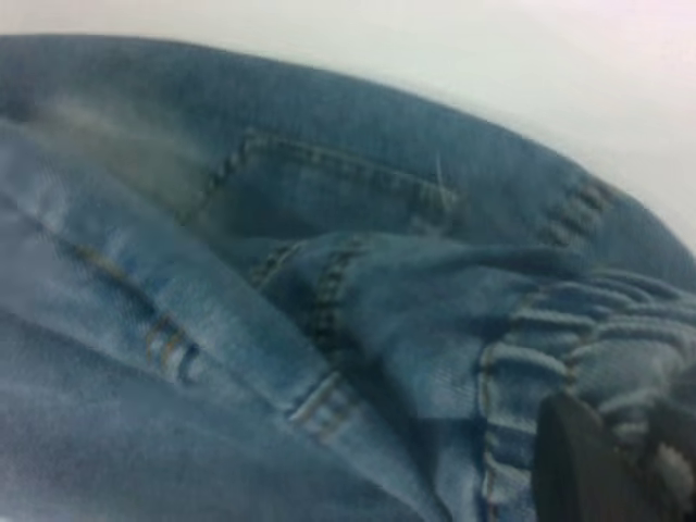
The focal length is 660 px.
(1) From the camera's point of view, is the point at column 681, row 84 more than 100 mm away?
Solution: Yep.
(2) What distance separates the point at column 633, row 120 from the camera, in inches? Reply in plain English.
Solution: The z-distance from the camera to the point at column 633, row 120 is 9.6 in.
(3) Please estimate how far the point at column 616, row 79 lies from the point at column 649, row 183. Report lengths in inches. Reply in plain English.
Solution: From the point at column 616, row 79 to the point at column 649, row 183 it is 1.7 in.
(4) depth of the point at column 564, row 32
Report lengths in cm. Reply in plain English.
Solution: The camera is separated from the point at column 564, row 32 by 26.4 cm.
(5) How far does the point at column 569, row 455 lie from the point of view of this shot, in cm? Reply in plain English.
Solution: The point at column 569, row 455 lies at roughly 10.3 cm from the camera.
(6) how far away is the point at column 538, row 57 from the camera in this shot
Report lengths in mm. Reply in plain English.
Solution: The estimated depth of the point at column 538, row 57 from the camera is 268 mm.
